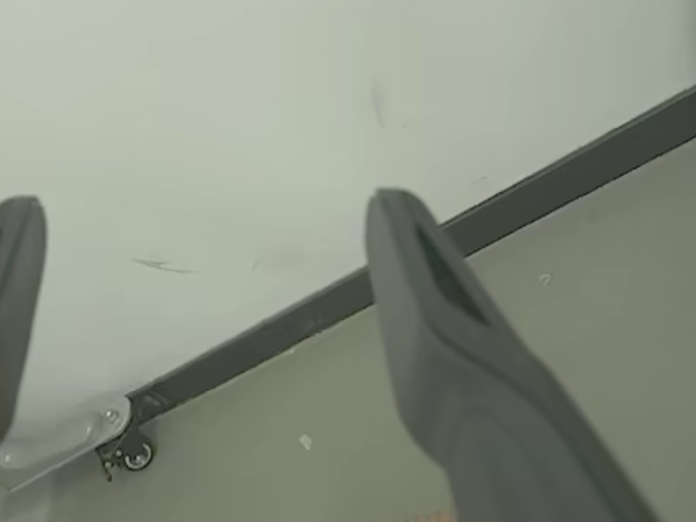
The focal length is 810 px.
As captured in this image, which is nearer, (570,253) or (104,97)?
(104,97)

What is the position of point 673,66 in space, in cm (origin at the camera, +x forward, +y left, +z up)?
(65.7, -23.6, 14.6)

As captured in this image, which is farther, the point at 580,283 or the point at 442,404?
the point at 580,283

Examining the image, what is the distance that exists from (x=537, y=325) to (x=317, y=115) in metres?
0.24

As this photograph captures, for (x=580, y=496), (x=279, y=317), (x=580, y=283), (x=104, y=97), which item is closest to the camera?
(x=580, y=496)

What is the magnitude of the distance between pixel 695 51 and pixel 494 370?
0.63 metres

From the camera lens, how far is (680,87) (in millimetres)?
672

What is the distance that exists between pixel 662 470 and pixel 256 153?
0.36m

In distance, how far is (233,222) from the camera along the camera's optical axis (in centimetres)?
72.2

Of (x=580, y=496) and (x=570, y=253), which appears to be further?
(x=570, y=253)

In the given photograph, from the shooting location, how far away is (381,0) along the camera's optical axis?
57.9cm

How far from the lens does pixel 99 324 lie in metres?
0.80

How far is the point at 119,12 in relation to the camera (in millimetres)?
554

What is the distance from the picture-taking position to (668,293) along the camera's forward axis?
0.65 meters

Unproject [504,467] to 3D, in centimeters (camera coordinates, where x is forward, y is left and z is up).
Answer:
(7.7, -1.3, -1.8)

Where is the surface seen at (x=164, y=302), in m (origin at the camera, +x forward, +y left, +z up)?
(0.788, 0.178, -0.042)

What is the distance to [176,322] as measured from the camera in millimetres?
812

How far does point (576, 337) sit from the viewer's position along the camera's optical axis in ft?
2.21

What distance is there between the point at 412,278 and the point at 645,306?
596 millimetres

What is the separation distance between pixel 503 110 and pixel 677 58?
0.409 feet

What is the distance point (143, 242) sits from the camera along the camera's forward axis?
727 millimetres

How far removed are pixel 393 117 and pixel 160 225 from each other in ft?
0.73

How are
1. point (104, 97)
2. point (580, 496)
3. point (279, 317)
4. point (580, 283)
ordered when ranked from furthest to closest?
1. point (279, 317)
2. point (580, 283)
3. point (104, 97)
4. point (580, 496)
